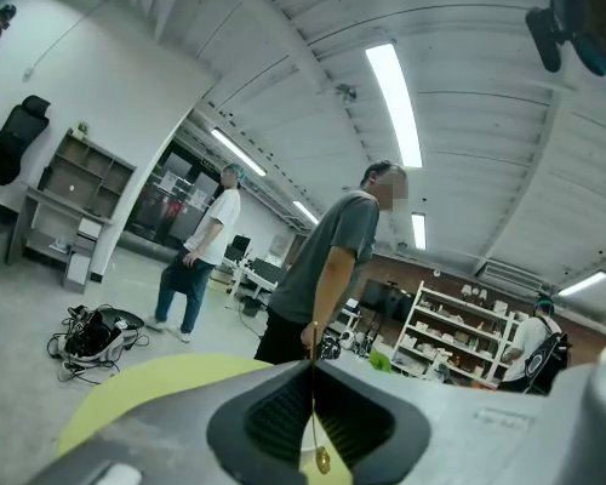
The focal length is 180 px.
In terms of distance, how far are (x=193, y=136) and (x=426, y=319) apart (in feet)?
20.813

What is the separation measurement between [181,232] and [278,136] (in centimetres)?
327.7

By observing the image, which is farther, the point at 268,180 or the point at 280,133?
the point at 268,180

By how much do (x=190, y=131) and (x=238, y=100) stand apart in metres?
1.787

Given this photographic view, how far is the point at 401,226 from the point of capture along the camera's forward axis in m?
3.606

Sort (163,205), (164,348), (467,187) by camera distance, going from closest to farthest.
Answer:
(164,348) < (467,187) < (163,205)

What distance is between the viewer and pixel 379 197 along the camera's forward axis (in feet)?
2.620

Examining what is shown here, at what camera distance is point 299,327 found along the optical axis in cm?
67.2

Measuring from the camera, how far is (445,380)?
2215 millimetres

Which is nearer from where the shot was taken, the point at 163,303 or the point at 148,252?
the point at 163,303

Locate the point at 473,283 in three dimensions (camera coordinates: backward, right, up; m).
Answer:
(-3.069, 3.731, -0.778)

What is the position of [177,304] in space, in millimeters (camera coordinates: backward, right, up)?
(-2002, -1626, -766)

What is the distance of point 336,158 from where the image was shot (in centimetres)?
272.2

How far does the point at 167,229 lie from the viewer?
12.775 ft

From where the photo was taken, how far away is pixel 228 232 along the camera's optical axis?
1.506m

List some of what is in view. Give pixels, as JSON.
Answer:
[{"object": "spoon", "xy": [321, 456]}]

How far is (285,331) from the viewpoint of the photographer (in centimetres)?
67.9

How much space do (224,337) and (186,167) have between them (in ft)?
13.537
